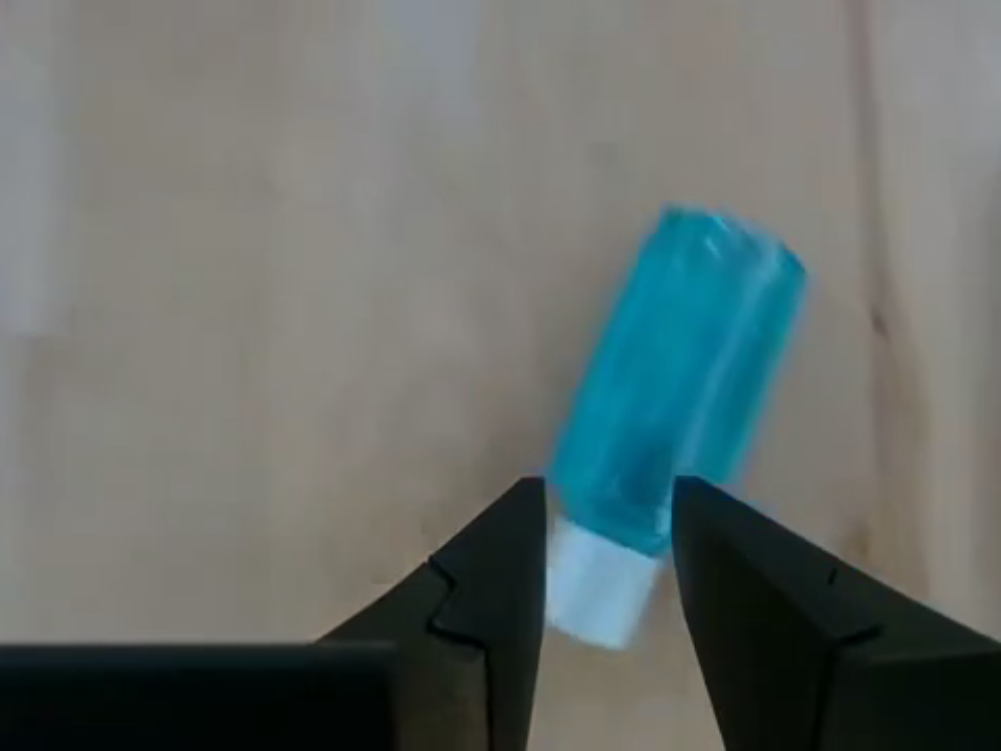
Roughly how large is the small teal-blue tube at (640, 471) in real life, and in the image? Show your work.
True size ≈ 9.3 cm
Opposite edges: (571, 637), (743, 225)
Apparent size = √((743 − 571)² + (637 − 225)²) = 446 px
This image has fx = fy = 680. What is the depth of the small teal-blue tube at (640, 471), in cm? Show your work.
Distance from the camera = focal length × true size ÷ apparent size = 680 × 9.3 ÷ 446 = 14.2 cm
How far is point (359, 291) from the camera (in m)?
0.152
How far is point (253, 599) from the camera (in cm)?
14.4
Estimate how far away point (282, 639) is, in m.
0.144
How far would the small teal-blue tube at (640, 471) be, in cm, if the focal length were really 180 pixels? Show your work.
Distance from the camera = focal length × true size ÷ apparent size = 180 × 9.3 ÷ 446 = 3.8 cm
